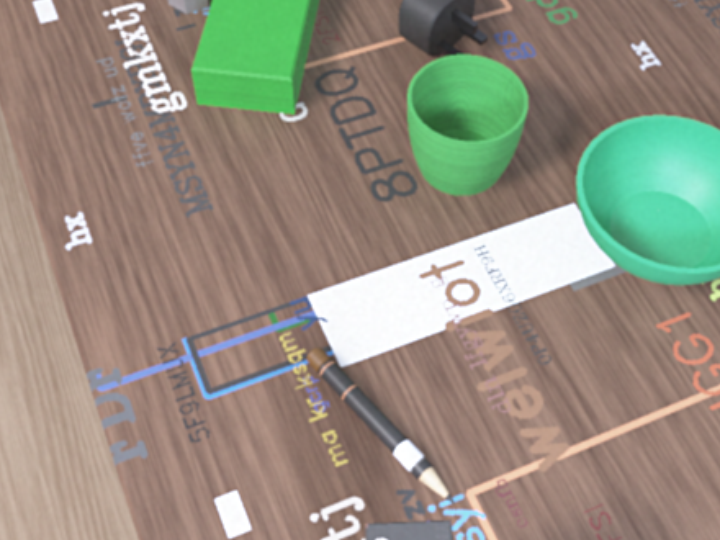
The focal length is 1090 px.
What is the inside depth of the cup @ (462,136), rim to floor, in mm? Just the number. 52
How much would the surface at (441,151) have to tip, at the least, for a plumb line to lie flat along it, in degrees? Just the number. 3
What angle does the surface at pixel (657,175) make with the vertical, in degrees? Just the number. 47
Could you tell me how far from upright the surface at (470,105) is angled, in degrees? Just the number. 11
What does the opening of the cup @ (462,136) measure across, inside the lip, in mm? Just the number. 61
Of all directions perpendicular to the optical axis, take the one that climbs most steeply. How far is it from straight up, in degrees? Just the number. 56
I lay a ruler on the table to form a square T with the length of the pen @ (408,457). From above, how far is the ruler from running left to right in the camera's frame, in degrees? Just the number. 40
